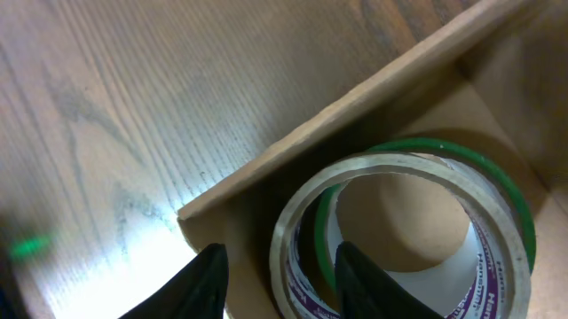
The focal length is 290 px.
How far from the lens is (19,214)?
10.20 inches

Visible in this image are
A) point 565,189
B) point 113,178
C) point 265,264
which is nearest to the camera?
point 265,264

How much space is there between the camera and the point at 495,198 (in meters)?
0.104

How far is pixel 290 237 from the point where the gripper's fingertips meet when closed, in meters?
0.017

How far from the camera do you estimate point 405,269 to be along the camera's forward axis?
0.574ft

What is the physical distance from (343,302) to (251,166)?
49 millimetres

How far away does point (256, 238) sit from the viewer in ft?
0.445

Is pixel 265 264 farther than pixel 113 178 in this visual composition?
No

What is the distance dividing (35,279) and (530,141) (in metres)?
0.392

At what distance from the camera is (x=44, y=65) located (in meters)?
0.237

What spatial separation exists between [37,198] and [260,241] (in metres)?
0.235

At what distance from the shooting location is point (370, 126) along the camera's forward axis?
0.568 feet

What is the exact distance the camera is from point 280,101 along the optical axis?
0.186m

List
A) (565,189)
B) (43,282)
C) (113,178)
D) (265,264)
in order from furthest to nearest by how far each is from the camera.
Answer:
(43,282), (113,178), (565,189), (265,264)

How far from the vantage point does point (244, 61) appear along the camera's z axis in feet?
0.625

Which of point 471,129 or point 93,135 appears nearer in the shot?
point 471,129

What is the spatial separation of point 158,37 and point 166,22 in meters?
0.012

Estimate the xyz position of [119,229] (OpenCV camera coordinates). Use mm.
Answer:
(-130, 57, 230)

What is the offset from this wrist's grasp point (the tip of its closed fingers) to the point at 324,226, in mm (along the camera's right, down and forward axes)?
(20, -4, 37)

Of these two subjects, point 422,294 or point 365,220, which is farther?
point 365,220

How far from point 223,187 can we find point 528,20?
0.583 feet

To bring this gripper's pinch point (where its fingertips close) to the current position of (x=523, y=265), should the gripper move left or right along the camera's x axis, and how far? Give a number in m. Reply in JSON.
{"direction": "right", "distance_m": 0.079}

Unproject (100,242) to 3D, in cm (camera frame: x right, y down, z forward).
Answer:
(-14.9, 7.0, 23.6)

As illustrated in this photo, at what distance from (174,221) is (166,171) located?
0.126 ft

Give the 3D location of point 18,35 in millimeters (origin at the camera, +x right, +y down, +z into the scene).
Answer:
(-222, -104, 242)

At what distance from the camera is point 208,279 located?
0.073m

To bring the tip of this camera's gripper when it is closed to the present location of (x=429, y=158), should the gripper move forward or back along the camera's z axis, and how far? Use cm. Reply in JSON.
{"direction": "forward", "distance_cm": 2.1}
